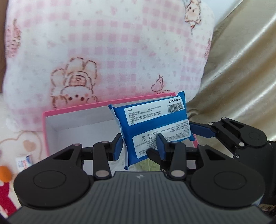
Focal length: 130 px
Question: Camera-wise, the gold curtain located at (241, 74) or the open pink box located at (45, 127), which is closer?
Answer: Closer: the open pink box

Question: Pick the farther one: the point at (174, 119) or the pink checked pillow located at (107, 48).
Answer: Probably the pink checked pillow located at (107, 48).

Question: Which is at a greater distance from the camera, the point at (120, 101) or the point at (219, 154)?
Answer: Farther: the point at (120, 101)

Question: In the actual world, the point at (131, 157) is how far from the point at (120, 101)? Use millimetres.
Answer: About 124 mm, straight-line.

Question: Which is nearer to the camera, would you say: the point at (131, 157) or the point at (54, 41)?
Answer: It looks like the point at (131, 157) is nearer.

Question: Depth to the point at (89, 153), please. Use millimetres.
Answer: Somewhere near 90 mm.

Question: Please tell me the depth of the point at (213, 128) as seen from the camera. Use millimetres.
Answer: Depth: 158 mm.

